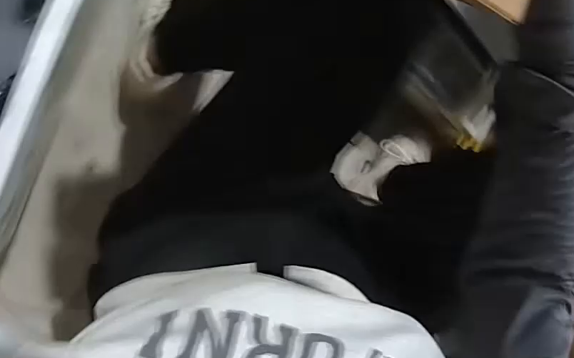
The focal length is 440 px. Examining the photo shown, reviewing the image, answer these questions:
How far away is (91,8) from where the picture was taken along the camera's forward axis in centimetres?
59.1

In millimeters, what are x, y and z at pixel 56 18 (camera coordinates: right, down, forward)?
(-201, -148, 337)

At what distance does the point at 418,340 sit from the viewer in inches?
10.40

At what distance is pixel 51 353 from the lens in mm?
168

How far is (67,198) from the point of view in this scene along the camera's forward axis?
0.629m

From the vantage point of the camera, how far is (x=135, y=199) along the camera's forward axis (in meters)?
0.407

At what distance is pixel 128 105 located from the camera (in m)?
0.625

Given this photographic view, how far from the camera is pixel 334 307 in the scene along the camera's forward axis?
9.90 inches

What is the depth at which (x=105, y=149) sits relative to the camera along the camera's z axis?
643mm

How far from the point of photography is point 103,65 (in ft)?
2.033
